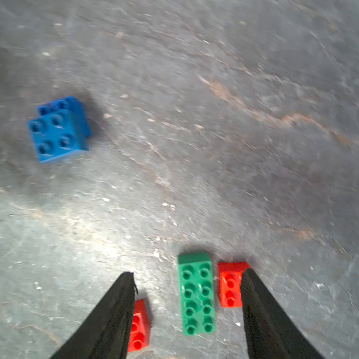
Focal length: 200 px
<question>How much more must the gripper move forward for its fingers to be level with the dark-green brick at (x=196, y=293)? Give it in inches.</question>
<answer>2.3</answer>
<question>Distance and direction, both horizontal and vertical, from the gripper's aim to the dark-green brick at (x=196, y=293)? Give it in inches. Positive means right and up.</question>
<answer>(+0.4, -3.5)</answer>
